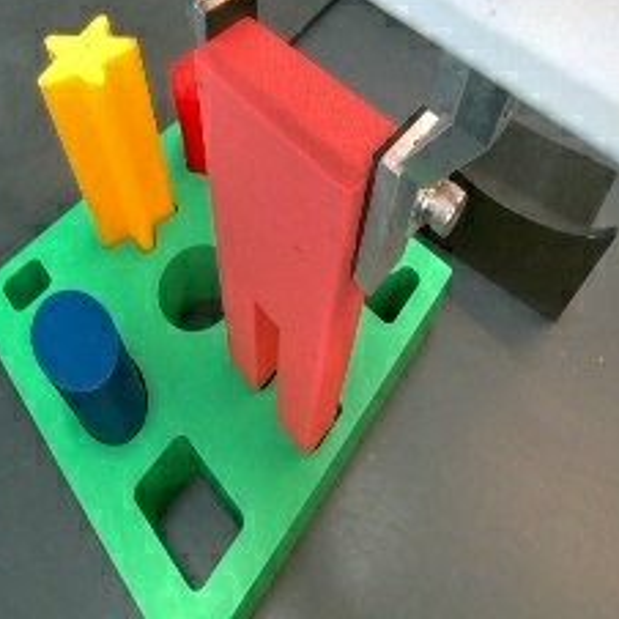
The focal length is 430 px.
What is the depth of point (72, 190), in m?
0.358
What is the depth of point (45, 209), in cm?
34.6
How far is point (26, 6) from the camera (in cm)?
33.9
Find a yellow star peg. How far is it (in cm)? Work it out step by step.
Position in the image: (108, 135)
Edge pixels: (66, 153), (155, 123)
Span in the image = sqrt((155 - 66)**2 + (153 - 123)**2) = 94 px
Real span ~ 5.2 cm
Depth = focal length * real span / span in the image = 430 * 5.2 / 94 = 23.8 cm
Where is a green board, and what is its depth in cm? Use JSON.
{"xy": [245, 562], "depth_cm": 20.6}
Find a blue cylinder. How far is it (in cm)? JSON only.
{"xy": [89, 365], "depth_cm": 20.1}
